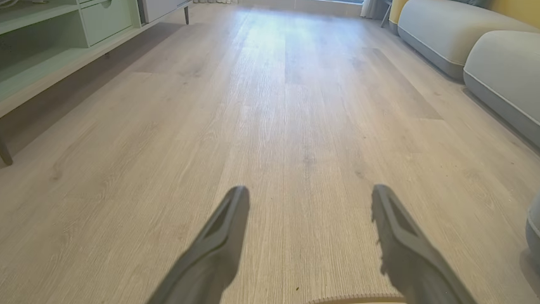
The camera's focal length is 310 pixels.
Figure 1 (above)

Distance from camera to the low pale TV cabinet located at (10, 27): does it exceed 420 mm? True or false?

True.

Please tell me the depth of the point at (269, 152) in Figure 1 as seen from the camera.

1066 mm.

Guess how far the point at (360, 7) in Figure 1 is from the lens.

3541 mm.

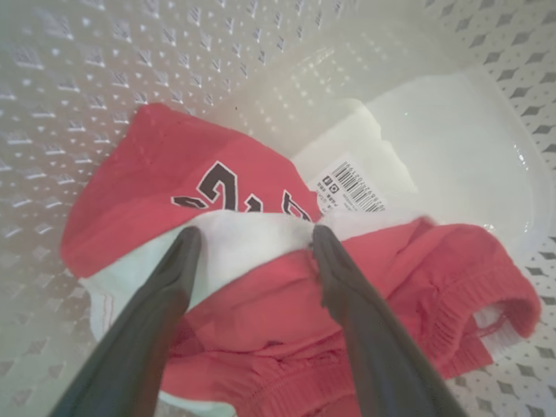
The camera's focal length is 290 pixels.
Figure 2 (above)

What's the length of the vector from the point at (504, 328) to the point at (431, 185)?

84 mm.

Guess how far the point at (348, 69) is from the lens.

162 mm.

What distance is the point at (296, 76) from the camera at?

155 mm.

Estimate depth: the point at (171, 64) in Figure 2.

107 mm.

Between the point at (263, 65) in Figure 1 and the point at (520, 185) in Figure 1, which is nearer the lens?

The point at (520, 185) in Figure 1.

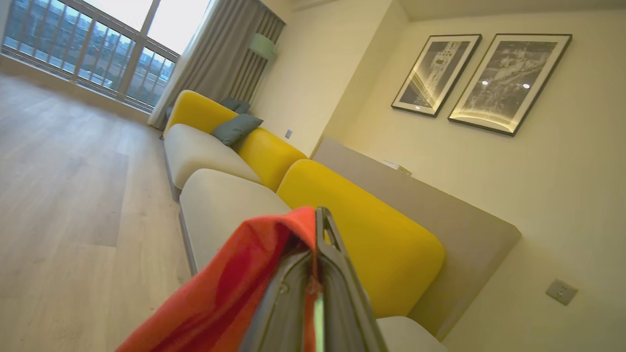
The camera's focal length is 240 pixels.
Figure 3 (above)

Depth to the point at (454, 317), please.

1015 mm.

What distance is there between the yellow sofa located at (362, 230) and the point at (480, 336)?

723 mm.

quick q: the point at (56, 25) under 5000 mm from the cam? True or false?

True.

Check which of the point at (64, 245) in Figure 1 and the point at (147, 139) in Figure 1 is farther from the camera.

The point at (147, 139) in Figure 1.

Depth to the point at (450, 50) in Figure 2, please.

157 mm.

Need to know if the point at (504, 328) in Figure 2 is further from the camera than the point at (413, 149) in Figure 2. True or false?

False.

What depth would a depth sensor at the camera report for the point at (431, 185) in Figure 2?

179 mm.

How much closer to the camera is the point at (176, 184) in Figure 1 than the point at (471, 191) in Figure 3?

503 mm.

